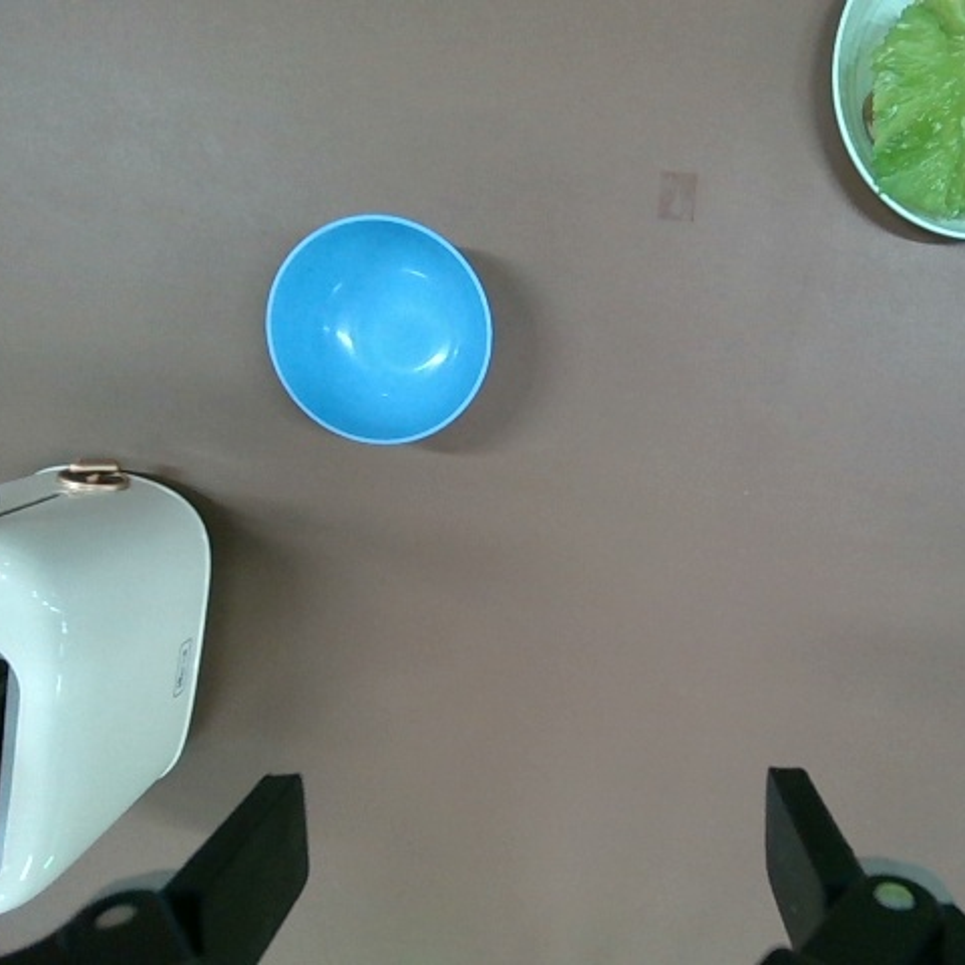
TCP to the blue bowl at pixel (378,330), side/vertical/depth components (centimetres)? Count right and up and forward as positive.
[-13, 14, 36]
